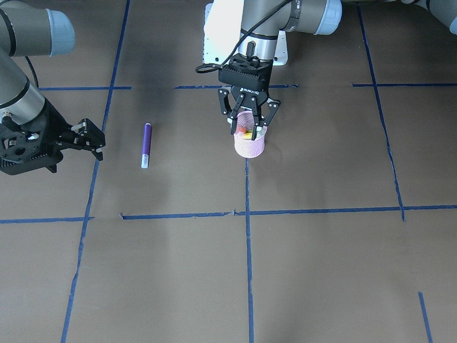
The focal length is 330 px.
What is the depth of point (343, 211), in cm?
84.9
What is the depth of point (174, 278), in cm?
76.4
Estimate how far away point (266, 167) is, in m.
0.890
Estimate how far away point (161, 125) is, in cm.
92.7
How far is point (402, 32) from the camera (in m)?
1.121
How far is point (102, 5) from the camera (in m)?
1.110
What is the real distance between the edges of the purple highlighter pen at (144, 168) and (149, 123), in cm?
13.2
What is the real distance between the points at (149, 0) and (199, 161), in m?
0.647
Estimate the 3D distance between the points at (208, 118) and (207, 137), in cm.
6.4
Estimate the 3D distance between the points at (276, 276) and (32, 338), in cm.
54.0
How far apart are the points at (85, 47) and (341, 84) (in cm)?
80.4
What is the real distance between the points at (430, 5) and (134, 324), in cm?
101.1
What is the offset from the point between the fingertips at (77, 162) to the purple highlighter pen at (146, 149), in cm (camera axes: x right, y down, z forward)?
6.0, -4.1, 21.5
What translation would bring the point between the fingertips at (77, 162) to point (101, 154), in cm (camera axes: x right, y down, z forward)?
5.2, -1.5, -0.8
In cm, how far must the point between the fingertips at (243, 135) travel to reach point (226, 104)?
8.2
